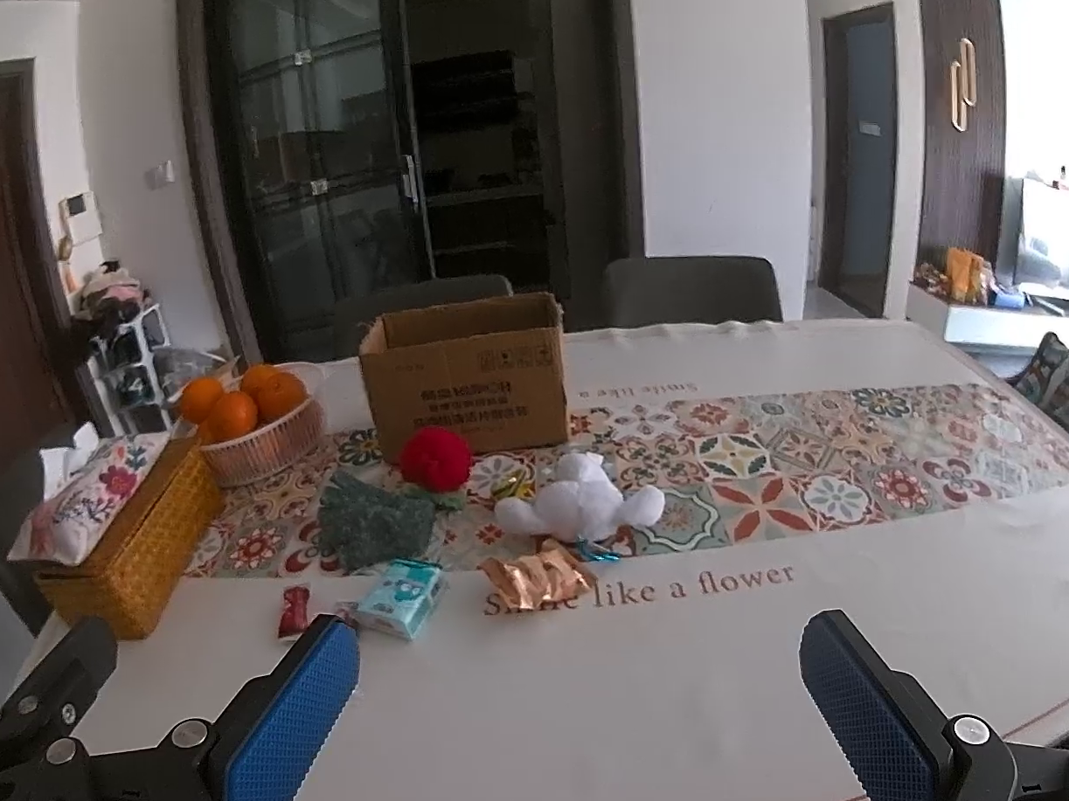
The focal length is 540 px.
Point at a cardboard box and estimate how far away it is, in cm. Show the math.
Position in the image: (480, 370)
Edge pixels: (366, 389), (563, 366)
Apparent size = √((563 − 366)² + (389 − 366)²) = 198 px
Physical size ≈ 22.6 cm
Distance = focal length × physical size ÷ apparent size = 540 × 22.6 ÷ 198 = 61.6 cm
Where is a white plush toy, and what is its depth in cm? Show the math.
Position in the image: (581, 505)
Edge pixels: (579, 452), (579, 541)
Apparent size = 541 − 452 = 89 px
Physical size ≈ 8.4 cm
Distance = focal length × physical size ÷ apparent size = 540 × 8.4 ÷ 89 = 51.0 cm
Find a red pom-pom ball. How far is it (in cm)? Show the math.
Position in the image: (436, 457)
Edge pixels: (406, 444), (468, 473)
Apparent size = √((468 − 406)² + (473 − 444)²) = 68 px
Physical size ≈ 7.4 cm
Distance = focal length × physical size ÷ apparent size = 540 × 7.4 ÷ 68 = 58.8 cm
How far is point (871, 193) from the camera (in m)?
3.059
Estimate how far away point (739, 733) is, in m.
0.331
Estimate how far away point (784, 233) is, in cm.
165.0
